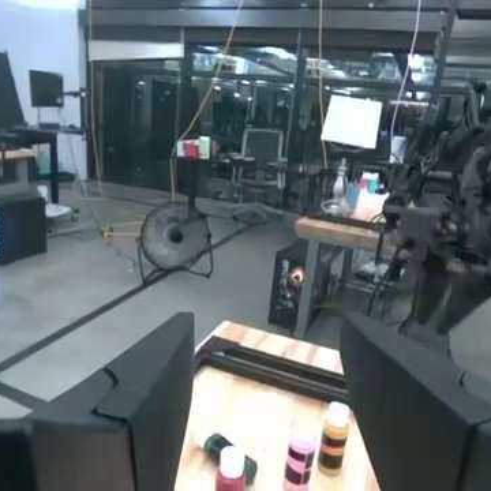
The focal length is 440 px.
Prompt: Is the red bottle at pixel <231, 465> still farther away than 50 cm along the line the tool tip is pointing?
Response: No.

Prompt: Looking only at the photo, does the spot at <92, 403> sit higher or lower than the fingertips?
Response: Lower.

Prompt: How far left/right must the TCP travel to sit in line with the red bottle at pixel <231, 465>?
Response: 0.7 in to the left.

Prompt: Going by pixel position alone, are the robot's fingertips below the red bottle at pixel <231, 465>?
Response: No.

